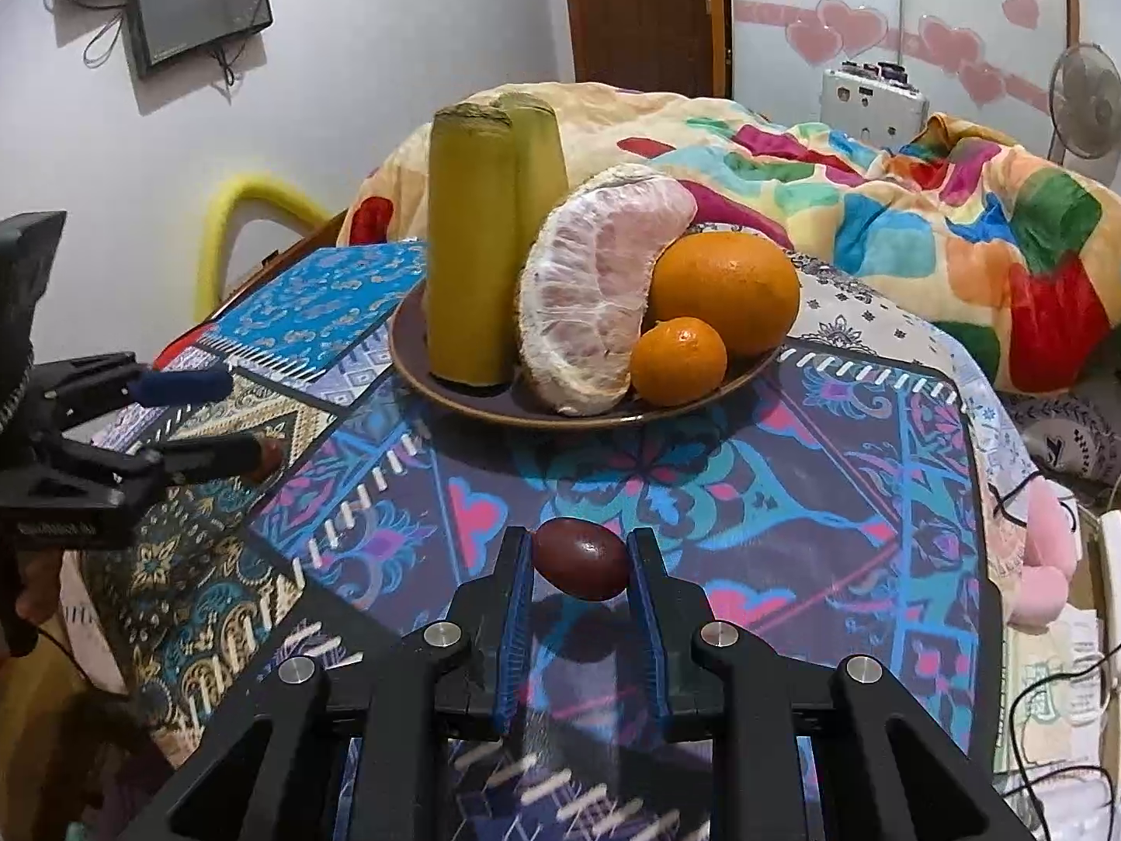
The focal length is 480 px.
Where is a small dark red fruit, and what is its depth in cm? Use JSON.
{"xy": [581, 560], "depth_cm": 11.1}
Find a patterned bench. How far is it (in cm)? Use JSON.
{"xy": [860, 456], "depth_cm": 16.5}
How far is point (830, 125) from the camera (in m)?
1.201
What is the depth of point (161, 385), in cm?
16.9
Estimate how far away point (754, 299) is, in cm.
15.9
